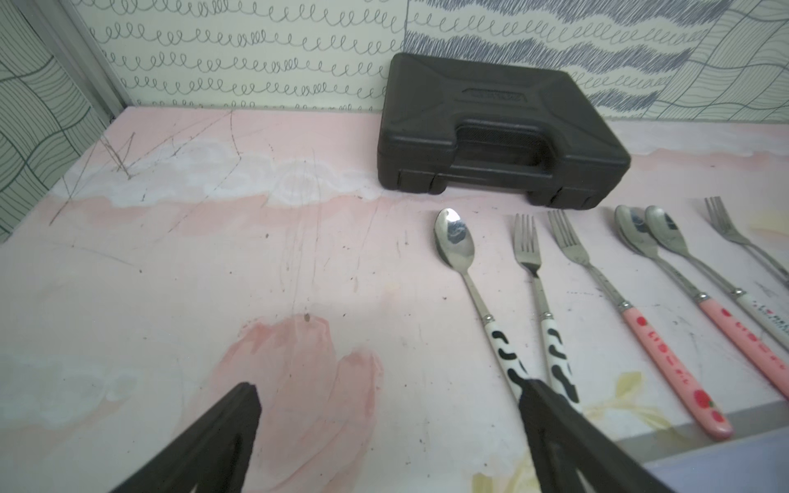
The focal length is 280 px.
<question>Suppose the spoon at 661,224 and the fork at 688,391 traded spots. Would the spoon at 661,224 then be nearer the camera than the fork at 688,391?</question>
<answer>yes</answer>
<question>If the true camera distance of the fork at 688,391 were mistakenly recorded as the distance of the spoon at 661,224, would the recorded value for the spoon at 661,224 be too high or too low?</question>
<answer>too low</answer>
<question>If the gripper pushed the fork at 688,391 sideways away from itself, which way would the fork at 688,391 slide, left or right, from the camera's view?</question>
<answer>right</answer>
